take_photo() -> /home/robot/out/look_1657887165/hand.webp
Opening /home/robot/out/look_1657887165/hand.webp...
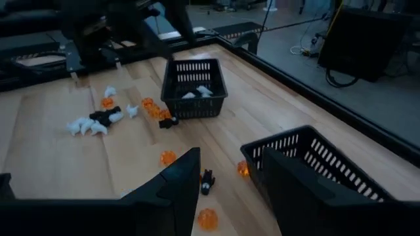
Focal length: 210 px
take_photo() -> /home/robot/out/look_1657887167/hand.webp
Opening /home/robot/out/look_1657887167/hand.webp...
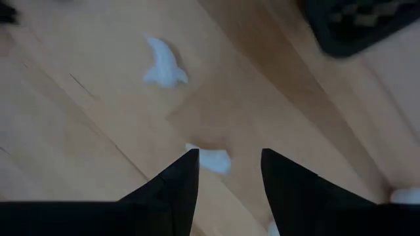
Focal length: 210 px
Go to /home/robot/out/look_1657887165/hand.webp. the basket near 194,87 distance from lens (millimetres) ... 464
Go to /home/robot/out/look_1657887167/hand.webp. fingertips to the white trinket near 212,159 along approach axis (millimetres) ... 34
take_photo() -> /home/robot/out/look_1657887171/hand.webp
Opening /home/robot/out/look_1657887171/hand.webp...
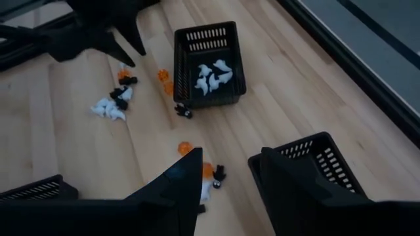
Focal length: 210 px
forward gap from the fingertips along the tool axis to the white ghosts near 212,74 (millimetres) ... 301
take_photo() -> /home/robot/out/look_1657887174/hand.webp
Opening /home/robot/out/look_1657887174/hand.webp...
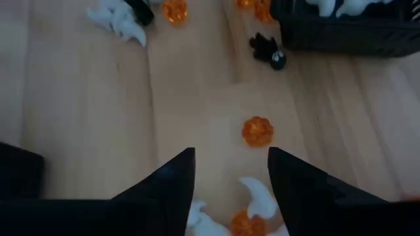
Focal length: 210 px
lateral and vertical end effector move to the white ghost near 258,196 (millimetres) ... right: 21; down: 45
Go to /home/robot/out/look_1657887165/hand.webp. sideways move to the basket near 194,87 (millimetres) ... left: 49
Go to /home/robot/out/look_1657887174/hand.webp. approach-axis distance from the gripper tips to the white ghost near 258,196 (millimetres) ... 22
